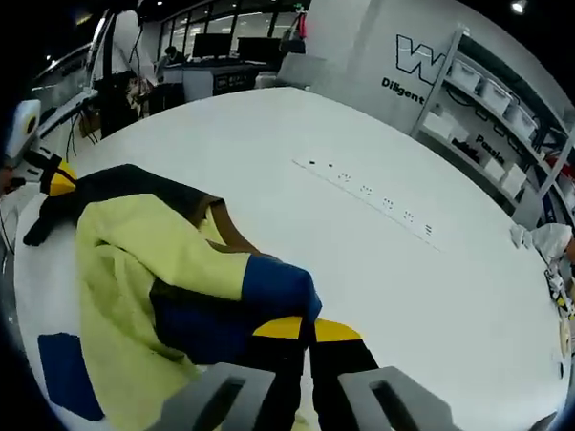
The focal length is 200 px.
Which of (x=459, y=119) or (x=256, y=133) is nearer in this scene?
(x=256, y=133)

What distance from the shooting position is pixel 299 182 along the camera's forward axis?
11.52 inches

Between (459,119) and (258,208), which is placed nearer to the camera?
(258,208)

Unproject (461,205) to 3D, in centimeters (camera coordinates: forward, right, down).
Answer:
(37.7, 44.8, -3.3)

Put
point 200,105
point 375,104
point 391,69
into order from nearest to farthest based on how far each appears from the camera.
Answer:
point 200,105
point 375,104
point 391,69

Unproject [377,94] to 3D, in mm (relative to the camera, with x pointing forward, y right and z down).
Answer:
(749, 406, -573)

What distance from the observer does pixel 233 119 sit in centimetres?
42.9

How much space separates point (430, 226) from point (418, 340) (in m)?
0.21

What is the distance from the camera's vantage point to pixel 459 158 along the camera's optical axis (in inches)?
59.65

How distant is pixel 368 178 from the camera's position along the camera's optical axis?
13.45 inches

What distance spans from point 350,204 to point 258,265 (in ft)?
0.65

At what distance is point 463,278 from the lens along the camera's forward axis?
213 mm

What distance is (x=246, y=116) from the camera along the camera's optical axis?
454mm

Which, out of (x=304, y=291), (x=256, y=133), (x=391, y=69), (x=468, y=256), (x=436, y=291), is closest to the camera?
(x=304, y=291)

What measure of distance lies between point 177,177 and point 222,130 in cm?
17.7

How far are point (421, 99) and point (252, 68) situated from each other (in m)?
1.88

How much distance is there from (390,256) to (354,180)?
15.0cm

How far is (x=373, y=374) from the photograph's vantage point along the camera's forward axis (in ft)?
0.16

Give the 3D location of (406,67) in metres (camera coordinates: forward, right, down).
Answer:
(1.482, 1.263, -1.684)

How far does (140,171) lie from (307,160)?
27.2 centimetres

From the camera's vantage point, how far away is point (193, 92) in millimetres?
1668

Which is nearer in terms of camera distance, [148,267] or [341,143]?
[148,267]

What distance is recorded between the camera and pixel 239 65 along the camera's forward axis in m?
1.59
